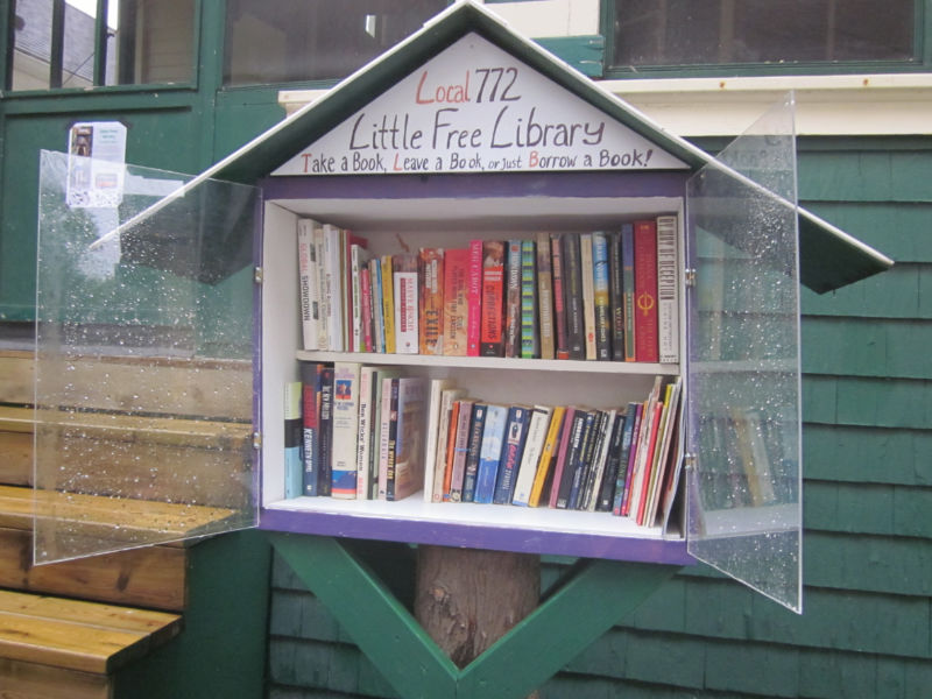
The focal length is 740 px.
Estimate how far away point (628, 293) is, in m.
1.587
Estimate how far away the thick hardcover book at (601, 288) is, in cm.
162.1
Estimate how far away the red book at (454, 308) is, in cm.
171.0
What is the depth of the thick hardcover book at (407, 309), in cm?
173.5
